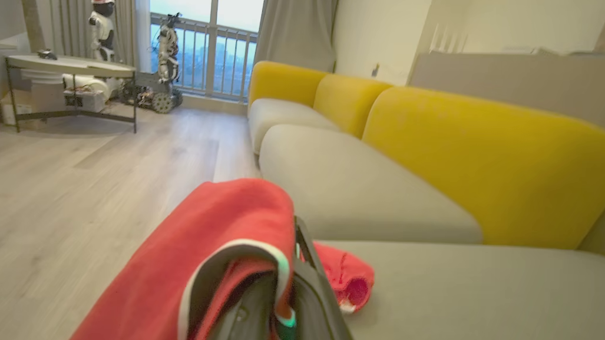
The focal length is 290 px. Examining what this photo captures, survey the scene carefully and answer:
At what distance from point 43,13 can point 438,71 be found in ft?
10.153

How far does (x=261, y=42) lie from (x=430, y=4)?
2.070 m

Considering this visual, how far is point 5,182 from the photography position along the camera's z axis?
119.4 centimetres

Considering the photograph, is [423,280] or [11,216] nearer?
[423,280]

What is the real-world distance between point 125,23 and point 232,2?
1.203m

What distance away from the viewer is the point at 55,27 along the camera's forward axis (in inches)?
101.49

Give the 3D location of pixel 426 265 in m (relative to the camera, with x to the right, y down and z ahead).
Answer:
(0.239, 0.185, 0.581)

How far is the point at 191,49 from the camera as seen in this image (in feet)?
11.542

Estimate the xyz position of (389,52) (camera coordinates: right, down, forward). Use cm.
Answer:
(63.7, -86.6, 223.9)

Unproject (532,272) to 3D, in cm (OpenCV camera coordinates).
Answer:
(47.9, 21.5, 63.3)

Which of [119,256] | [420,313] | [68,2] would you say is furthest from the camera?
[68,2]

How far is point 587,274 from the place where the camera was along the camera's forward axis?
676mm

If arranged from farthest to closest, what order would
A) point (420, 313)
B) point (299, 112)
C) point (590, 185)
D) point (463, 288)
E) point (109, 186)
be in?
point (299, 112) > point (109, 186) > point (590, 185) > point (463, 288) > point (420, 313)

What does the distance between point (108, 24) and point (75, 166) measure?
74.57 inches

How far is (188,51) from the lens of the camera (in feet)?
11.555

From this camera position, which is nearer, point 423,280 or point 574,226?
point 423,280

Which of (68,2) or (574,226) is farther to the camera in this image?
(68,2)

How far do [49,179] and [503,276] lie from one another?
1.750 m

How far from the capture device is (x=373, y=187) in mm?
934

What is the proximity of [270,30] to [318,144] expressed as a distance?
2.573m

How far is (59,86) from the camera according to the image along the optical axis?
197.6 centimetres

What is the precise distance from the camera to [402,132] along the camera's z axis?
1418 mm

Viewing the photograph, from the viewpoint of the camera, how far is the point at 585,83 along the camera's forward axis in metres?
0.957
